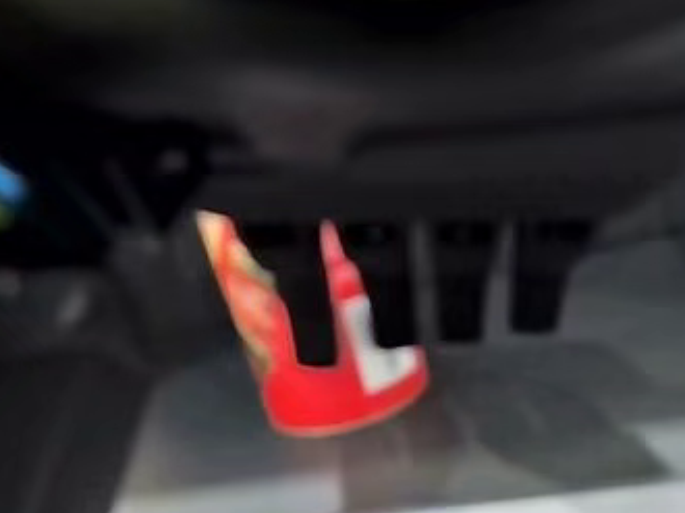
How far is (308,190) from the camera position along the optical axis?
77 millimetres

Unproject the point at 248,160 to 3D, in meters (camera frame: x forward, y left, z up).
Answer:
(0.071, 0.009, 0.010)

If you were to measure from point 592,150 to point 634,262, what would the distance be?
10.96 inches

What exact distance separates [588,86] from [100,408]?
6.5 cm

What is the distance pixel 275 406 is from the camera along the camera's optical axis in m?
0.233

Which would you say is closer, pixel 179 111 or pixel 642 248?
pixel 179 111

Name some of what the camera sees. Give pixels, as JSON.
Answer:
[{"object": "red can", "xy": [326, 399]}]

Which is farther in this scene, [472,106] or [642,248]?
[642,248]

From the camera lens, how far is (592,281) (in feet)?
0.979

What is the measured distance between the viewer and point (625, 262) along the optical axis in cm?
31.2

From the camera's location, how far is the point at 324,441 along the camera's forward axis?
0.720 feet

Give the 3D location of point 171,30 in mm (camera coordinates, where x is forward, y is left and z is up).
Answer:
(53, 12, 16)

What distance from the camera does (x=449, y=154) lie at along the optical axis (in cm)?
6.4

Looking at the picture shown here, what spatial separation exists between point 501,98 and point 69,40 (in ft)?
0.111

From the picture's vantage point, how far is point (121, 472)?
0.085 meters

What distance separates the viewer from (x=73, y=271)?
0.073 metres

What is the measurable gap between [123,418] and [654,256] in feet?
0.973
